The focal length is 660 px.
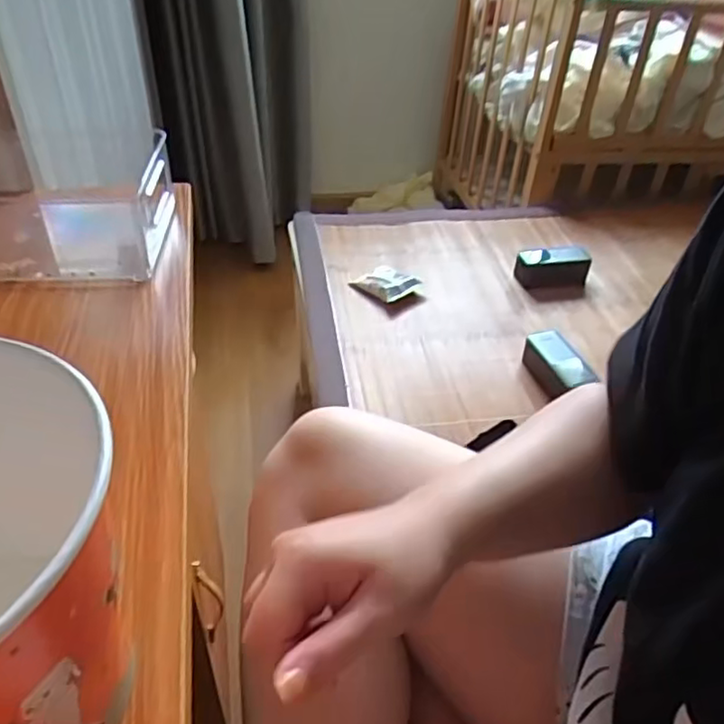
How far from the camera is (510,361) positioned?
1.030m

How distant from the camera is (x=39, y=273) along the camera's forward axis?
1.767 ft

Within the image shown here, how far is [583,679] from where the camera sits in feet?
1.396

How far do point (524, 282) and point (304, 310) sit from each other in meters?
0.471

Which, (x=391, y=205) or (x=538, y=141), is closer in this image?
(x=538, y=141)

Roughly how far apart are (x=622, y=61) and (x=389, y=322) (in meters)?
0.930

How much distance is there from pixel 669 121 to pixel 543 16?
1.337ft

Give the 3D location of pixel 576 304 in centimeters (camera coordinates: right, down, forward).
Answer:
(37.9, -10.1, 115.7)

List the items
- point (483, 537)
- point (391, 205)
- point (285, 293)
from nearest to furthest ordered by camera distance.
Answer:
1. point (483, 537)
2. point (285, 293)
3. point (391, 205)

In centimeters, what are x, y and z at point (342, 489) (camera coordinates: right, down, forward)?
(-1.5, 10.2, 52.1)

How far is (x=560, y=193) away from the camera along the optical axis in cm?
146.9

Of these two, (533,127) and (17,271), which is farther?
(533,127)

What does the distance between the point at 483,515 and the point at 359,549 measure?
0.082 m

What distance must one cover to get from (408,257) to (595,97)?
1.800 feet

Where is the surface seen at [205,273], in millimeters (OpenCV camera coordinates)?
(-402, -226, 1680)

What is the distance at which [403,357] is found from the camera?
1015 mm

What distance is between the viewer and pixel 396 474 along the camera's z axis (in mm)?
529

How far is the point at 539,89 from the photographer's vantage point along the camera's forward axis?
4.862 ft

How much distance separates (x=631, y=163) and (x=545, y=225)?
30.3 cm

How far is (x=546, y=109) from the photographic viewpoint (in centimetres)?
144.9

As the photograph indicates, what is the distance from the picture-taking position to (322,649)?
11.07 inches

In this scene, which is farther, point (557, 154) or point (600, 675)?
point (557, 154)

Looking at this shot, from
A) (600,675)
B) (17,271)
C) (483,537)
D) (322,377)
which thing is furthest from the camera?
(322,377)
